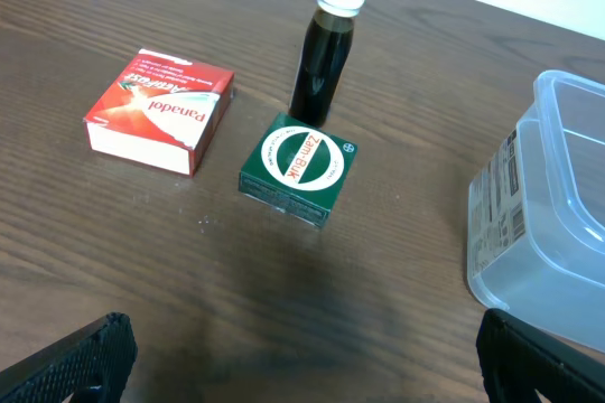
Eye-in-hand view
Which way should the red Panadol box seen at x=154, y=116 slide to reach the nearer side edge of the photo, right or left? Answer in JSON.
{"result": "left"}
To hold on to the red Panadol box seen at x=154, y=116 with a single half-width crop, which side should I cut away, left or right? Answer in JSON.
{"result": "right"}
